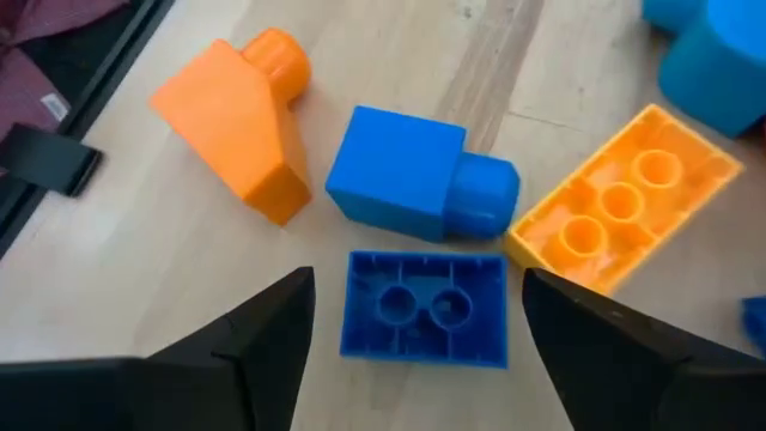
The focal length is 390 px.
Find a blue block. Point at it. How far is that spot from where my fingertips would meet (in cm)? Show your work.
Where the fingertips would meet: pixel (422, 283), depth ≈ 10.9 cm
Blue block: pixel (426, 307), depth ≈ 11.5 cm
Ahead = object depth - fingertip depth = 11.5 - 10.9 = 0.6 cm
Right of the fingertips ≈ 0.2 cm
Down from the fingertips ≈ 0.8 cm
Distance = √(ahead² + right² + down²) = √(0.6² + 0.2² + 0.8²) = 1.0 cm
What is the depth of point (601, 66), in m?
0.155
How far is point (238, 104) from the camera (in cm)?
14.2
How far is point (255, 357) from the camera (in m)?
0.067
